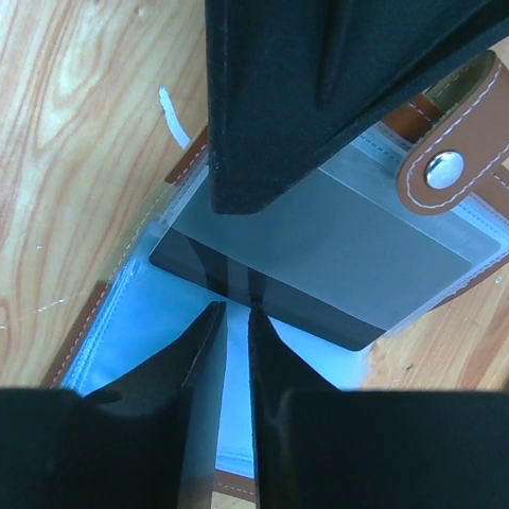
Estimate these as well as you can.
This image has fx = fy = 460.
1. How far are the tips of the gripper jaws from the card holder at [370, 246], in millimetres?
about 49 millimetres
